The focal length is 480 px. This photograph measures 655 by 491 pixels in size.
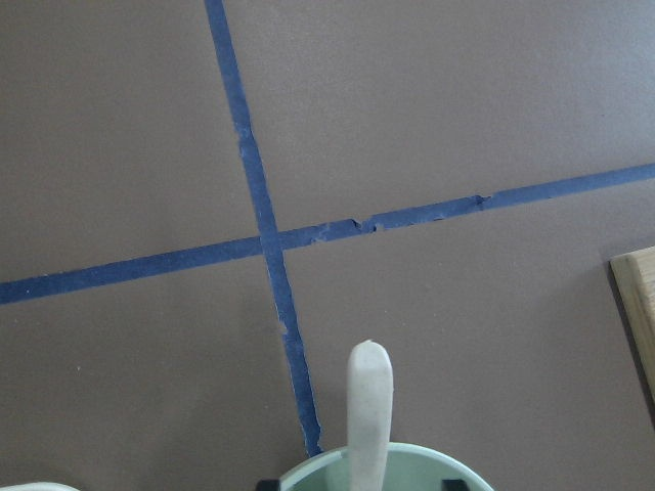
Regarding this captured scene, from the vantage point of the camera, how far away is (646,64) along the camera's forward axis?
0.34 metres

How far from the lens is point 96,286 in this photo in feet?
0.74

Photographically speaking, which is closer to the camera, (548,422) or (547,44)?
(548,422)

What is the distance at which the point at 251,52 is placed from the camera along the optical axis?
266 millimetres

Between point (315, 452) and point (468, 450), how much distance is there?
83mm

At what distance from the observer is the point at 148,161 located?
24.2 cm

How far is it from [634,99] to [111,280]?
0.35m

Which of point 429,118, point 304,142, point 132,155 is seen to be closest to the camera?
point 132,155

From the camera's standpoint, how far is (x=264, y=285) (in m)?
0.24

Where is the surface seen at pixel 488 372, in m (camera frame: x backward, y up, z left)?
(-0.264, -0.069, -0.089)

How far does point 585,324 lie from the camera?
285 millimetres

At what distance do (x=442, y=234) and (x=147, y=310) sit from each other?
0.16 meters

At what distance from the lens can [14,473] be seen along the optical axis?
0.669 feet

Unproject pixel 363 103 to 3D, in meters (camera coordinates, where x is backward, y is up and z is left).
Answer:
(-0.276, 0.084, -0.021)

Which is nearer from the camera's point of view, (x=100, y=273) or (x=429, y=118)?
(x=100, y=273)

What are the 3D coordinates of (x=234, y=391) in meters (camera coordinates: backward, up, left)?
(-0.231, -0.069, 0.045)

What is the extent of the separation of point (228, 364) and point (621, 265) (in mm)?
239

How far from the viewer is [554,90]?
1.020 feet

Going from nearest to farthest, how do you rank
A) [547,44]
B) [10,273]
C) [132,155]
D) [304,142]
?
1. [10,273]
2. [132,155]
3. [304,142]
4. [547,44]

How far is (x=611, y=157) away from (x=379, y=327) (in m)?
0.20

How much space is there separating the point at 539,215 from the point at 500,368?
0.10 m

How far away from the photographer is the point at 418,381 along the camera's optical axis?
25.4cm

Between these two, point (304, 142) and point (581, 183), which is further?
point (581, 183)
